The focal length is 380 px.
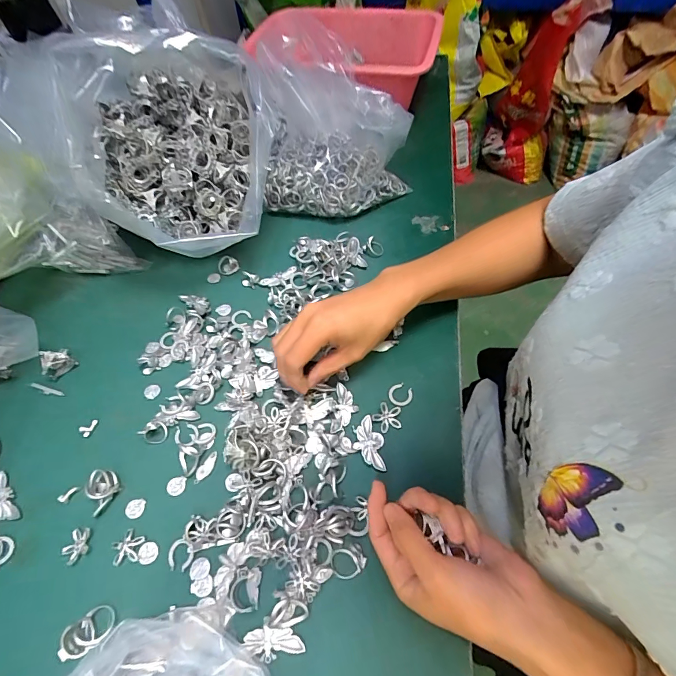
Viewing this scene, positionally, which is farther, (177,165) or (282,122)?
(282,122)

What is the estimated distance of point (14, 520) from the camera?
31.9cm

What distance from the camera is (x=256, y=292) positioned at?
1.457ft

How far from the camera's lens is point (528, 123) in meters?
1.542

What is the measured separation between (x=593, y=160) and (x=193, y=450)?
1872 millimetres

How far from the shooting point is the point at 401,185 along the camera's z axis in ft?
1.697

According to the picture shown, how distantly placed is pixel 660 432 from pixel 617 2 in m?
1.913

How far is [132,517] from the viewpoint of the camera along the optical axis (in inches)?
12.49

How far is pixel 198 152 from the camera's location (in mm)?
419

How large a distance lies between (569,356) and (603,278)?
0.178ft

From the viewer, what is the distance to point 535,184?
1.656 meters

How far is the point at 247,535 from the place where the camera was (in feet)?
0.992

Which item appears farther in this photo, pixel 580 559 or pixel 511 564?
pixel 511 564

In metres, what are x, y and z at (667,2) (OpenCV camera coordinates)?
(1.138, -1.160, 1.327)

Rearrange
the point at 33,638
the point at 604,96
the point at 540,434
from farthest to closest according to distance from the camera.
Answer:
1. the point at 604,96
2. the point at 33,638
3. the point at 540,434

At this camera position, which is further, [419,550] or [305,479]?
[305,479]

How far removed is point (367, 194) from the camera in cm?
48.6

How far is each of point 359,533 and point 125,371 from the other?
280mm

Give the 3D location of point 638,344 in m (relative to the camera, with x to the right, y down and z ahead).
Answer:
(0.156, 0.003, 0.199)

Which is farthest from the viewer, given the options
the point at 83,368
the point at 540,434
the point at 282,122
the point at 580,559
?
the point at 282,122

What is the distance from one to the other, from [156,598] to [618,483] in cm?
31.4

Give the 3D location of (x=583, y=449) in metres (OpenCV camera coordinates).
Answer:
(0.130, 0.059, 0.204)
